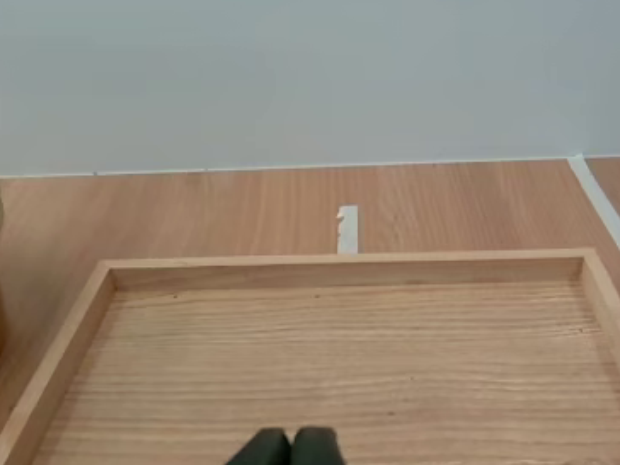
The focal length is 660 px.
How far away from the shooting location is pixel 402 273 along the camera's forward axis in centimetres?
33.6

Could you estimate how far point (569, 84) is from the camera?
43.5 centimetres

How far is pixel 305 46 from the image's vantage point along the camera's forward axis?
0.44 meters

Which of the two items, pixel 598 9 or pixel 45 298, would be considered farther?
pixel 598 9

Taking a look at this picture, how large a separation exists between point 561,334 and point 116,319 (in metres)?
0.22

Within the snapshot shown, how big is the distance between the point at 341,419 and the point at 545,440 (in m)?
0.08

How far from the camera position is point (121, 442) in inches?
10.53

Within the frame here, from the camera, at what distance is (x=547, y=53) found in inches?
16.75

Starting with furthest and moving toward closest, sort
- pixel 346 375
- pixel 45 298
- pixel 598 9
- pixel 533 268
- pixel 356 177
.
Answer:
pixel 356 177 > pixel 598 9 > pixel 45 298 > pixel 533 268 > pixel 346 375

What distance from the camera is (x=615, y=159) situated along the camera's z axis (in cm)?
46.1

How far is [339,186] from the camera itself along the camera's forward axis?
0.46 m

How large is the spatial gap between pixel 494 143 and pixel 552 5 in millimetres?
99

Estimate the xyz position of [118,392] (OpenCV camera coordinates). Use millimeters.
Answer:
(-83, 70, 292)

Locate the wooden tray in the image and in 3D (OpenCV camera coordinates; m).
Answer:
(407, 450), at (0.038, 0.085, 0.249)

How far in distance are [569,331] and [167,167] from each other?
0.31 m

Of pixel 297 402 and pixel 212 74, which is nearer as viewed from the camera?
pixel 297 402

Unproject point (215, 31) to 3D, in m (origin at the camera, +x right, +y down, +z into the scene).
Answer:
(-0.059, -0.127, 0.434)

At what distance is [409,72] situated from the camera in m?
0.44
